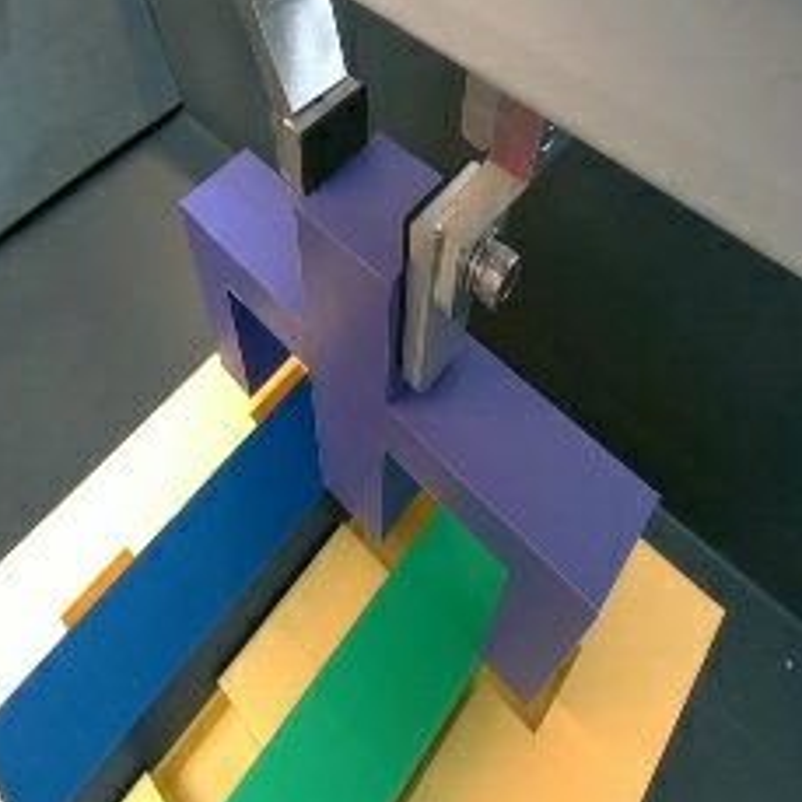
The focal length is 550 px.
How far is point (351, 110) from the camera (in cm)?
13.2
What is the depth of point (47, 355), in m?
0.355
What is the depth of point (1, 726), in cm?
17.8
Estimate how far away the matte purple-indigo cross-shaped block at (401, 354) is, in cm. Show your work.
Actual size ≈ 15.4 cm
Edge pixels: (236, 160), (604, 592)
Size in the image = sqrt((604 - 236)^2 + (592 - 160)^2) = 567 px
Depth = focal length * actual size / size in the image = 550 * 15.4 / 567 = 14.9 cm
